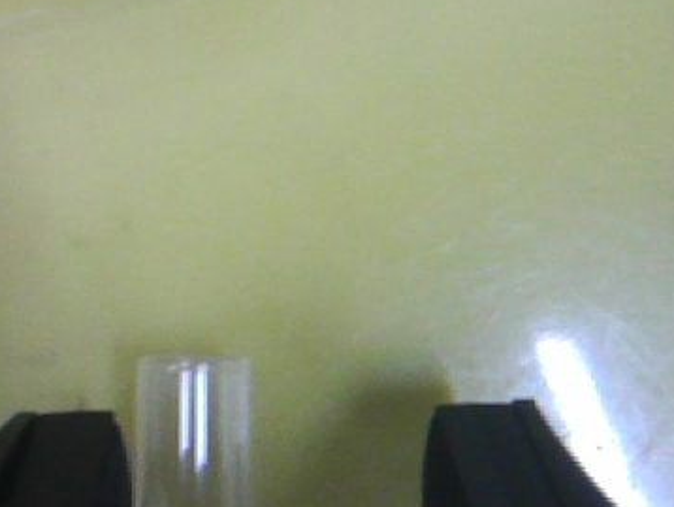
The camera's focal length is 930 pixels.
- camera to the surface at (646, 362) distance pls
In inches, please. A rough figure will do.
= 6
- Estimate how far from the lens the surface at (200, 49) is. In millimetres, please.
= 157
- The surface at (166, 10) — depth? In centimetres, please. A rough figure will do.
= 16
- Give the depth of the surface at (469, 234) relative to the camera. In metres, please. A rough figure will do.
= 0.16
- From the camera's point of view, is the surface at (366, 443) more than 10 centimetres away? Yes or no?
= Yes
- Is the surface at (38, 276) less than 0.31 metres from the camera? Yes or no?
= Yes
